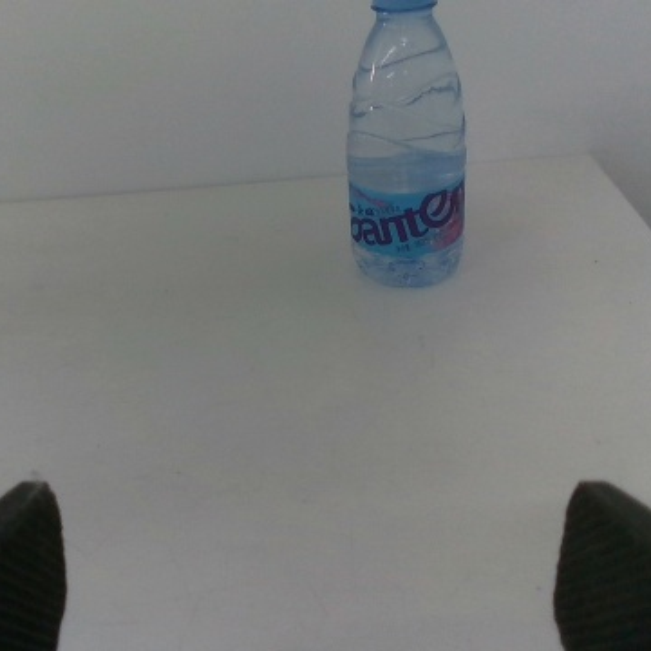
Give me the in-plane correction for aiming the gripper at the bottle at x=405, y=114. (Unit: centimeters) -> right 6.4; up 3.1
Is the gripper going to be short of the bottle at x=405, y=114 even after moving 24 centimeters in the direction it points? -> yep
